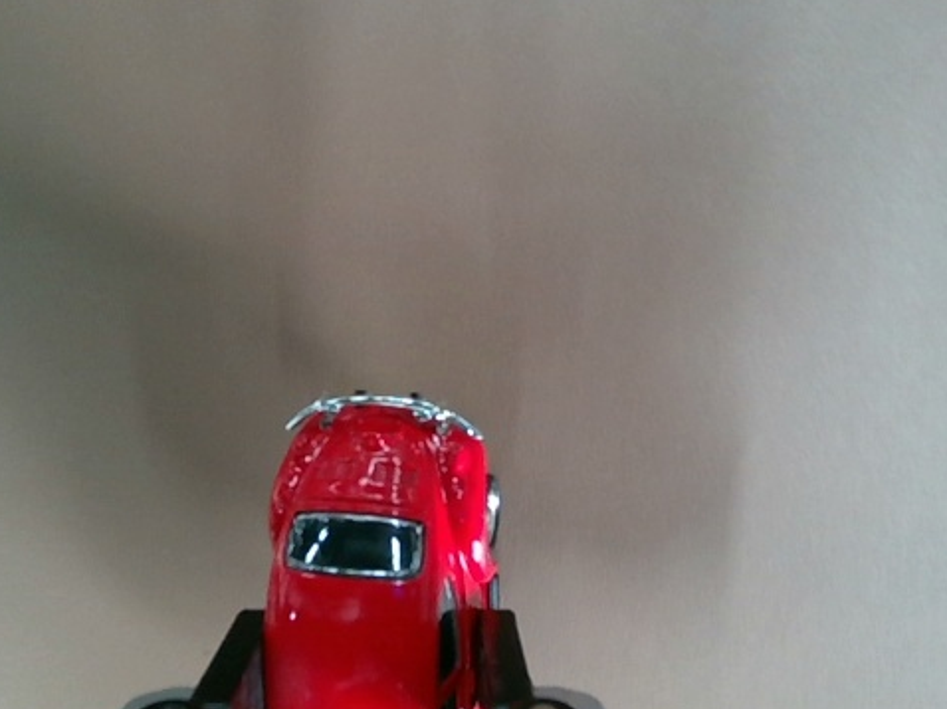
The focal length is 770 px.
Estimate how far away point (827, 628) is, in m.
0.168
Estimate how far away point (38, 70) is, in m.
0.182
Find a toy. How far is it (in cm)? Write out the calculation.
Pixel: (369, 573)
Opposite edges: (265, 607), (475, 615)
Apparent span = √((475 - 265)² + (615 - 607)²) = 210 px
Physical span ≈ 3.8 cm
Distance from the camera = focal length × physical span / apparent span = 770 × 3.8 / 210 = 13.9 cm
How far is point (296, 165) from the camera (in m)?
0.172
